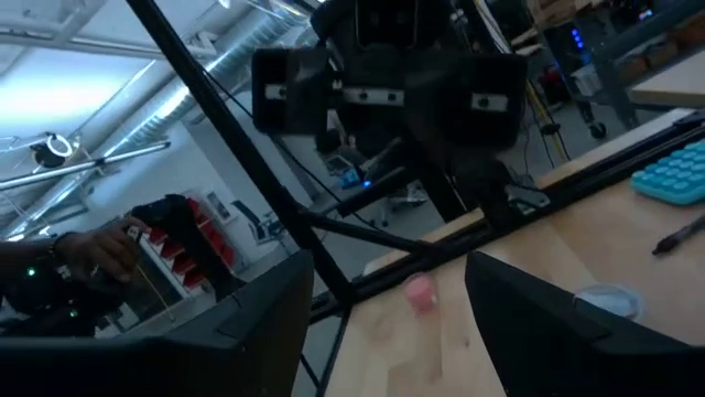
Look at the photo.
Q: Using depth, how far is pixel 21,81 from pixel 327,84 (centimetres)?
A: approx 406.6 cm
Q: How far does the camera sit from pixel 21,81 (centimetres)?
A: Approximately 302.1 cm.
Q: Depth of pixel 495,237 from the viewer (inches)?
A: That's 26.9 in.
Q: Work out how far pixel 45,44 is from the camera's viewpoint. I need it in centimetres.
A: Looks like 257.5 cm.
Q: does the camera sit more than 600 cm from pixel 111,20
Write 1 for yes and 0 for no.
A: 0
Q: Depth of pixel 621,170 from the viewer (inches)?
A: Maybe 24.1 in.
